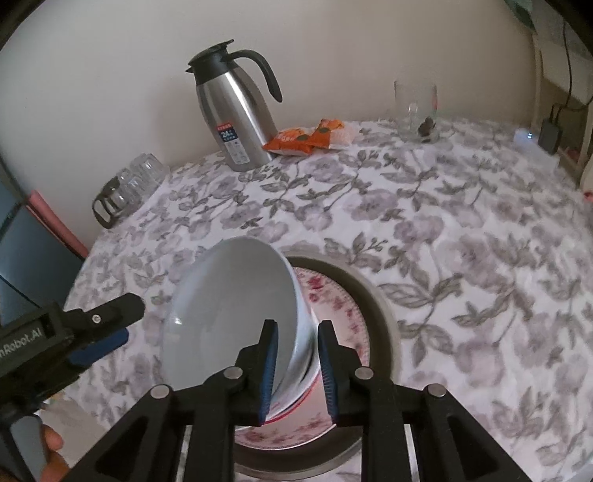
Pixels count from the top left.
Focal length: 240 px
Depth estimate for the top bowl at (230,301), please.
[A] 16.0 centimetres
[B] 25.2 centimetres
A
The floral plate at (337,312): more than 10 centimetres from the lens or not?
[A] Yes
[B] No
A
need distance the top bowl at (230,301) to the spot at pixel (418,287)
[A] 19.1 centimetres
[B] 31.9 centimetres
A
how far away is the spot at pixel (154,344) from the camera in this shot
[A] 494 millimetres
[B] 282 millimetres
B
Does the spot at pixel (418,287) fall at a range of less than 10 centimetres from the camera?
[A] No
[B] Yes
A
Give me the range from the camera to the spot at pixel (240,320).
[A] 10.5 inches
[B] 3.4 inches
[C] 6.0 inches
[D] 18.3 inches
C
